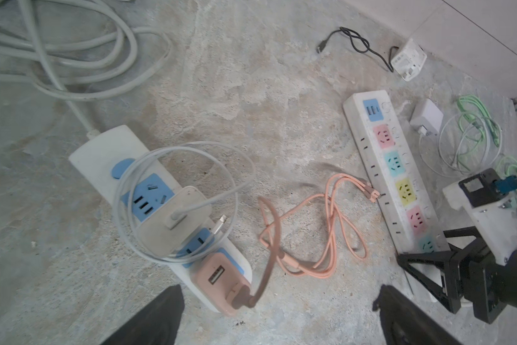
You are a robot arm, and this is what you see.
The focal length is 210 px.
In this image, is the white adapter at 408,60 narrower than 10 centimeters? True or false? True.
Seen from the camera, which is farther off, the white adapter at 408,60 or the white power strip at 391,169? The white adapter.
